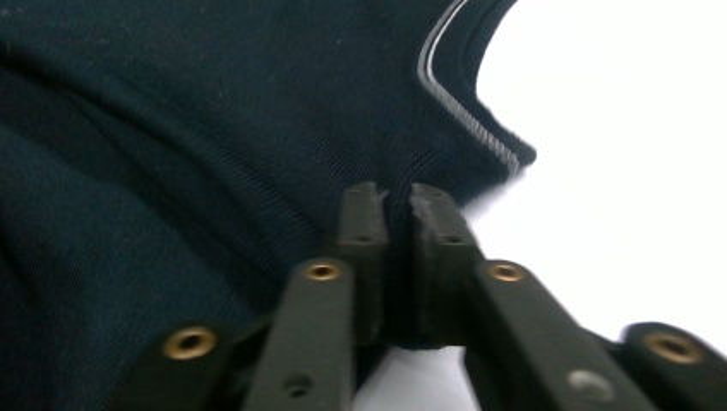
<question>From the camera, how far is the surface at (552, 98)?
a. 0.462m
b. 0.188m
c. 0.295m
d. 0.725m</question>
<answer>b</answer>
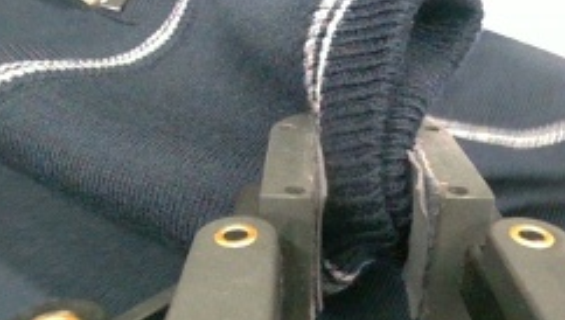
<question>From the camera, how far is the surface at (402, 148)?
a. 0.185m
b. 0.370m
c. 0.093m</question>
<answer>c</answer>
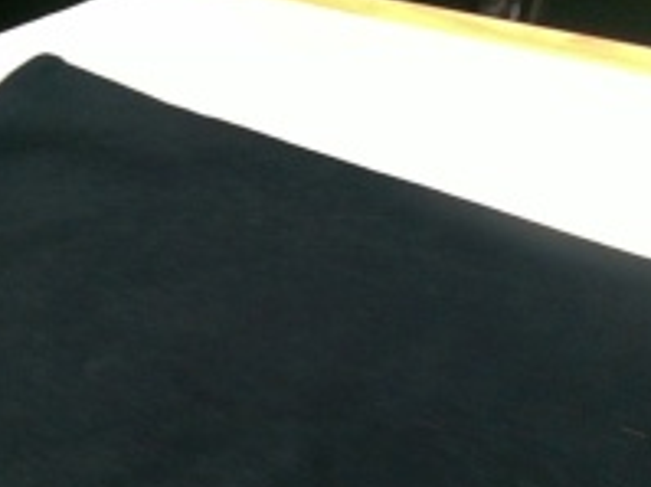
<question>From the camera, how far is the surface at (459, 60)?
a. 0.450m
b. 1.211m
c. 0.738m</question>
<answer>a</answer>
